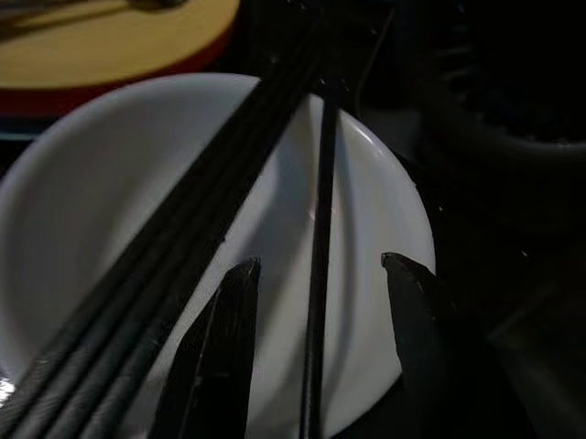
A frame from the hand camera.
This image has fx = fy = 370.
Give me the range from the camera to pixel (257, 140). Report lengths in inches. That's 5.3 inches.
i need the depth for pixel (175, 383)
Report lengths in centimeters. The depth is 6.5 centimeters.
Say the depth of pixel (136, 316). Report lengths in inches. Roughly 3.4 inches from the viewpoint.
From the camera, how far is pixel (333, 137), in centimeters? Maybe 17.0 centimeters.
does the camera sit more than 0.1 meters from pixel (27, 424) nope
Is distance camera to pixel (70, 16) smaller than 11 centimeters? nope
